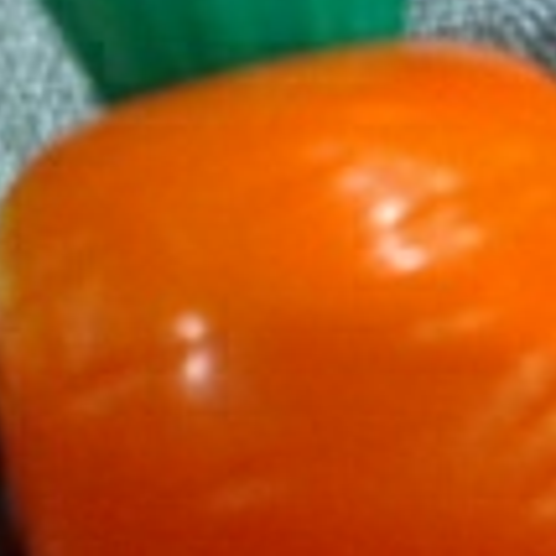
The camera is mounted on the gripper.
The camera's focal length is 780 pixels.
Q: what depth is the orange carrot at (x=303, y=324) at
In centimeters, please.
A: 4.0 centimeters
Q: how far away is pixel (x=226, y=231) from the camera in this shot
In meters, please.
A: 0.041 meters
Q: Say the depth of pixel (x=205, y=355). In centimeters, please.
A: 4.1 centimeters
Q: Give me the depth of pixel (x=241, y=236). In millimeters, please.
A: 41 millimeters
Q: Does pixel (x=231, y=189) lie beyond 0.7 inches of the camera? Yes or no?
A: Yes
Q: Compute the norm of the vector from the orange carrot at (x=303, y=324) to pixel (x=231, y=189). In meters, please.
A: 0.008 meters
